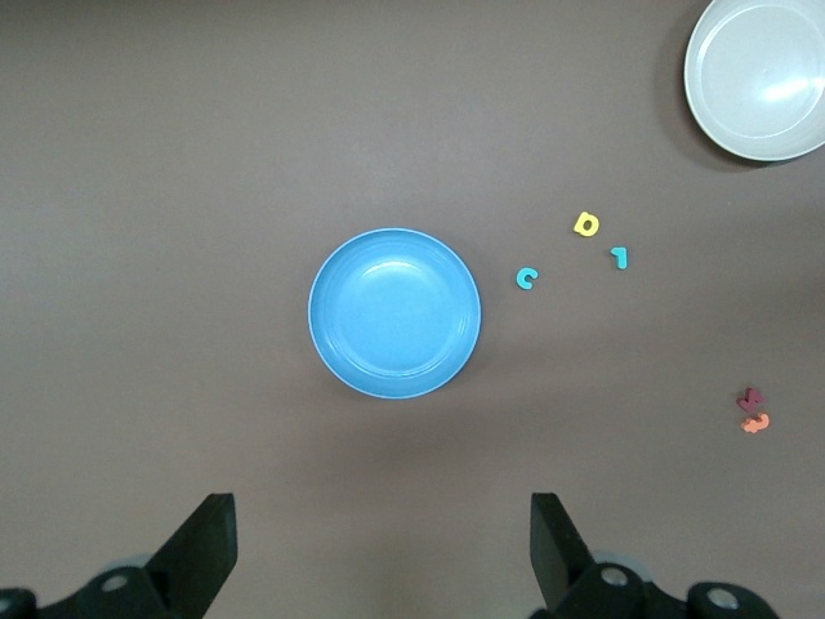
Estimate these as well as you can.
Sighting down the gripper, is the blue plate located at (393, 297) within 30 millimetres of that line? no
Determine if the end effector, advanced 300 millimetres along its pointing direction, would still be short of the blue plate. yes
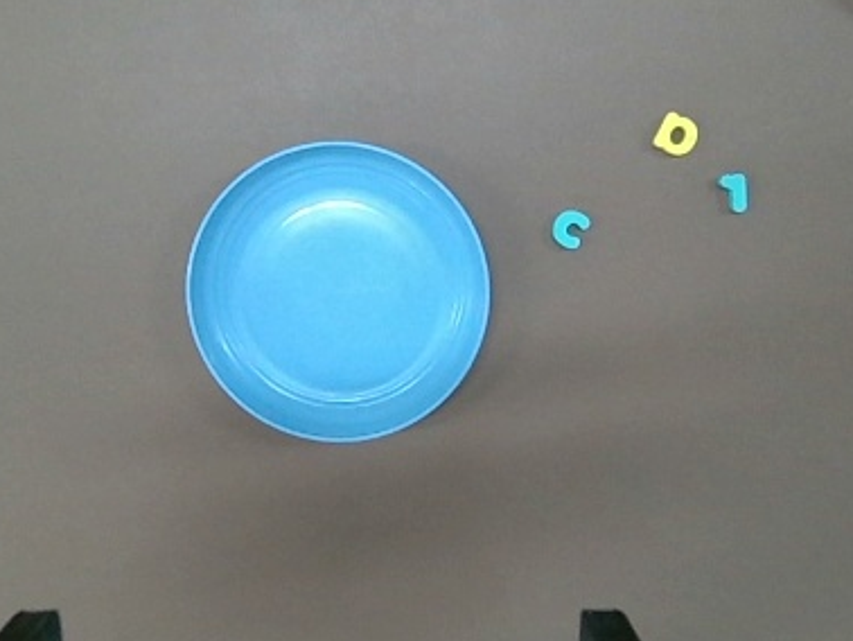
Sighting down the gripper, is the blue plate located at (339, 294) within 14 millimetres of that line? no
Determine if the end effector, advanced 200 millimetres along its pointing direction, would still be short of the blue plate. yes
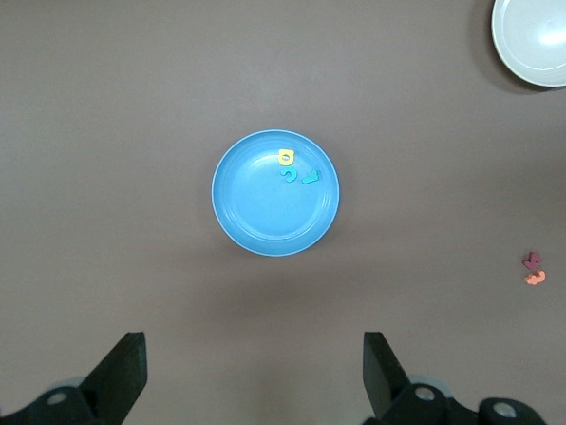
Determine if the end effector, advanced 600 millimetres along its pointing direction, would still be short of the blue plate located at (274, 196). no
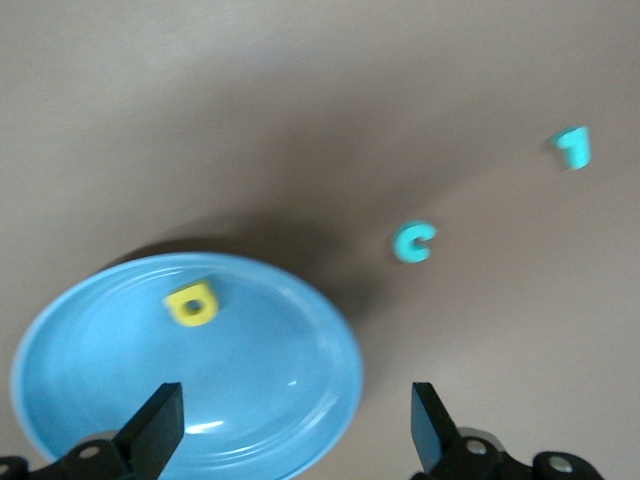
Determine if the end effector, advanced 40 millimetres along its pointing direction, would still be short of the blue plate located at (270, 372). yes
